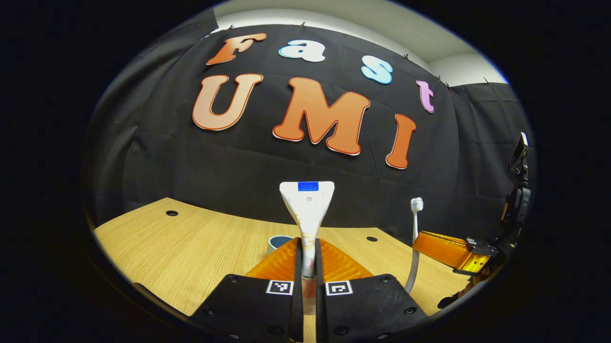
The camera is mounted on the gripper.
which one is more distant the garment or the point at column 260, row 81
garment not found

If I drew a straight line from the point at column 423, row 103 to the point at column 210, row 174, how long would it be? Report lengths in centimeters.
126.9

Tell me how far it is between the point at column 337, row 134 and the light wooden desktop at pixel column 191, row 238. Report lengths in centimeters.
71.6

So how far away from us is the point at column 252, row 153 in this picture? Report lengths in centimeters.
59.1

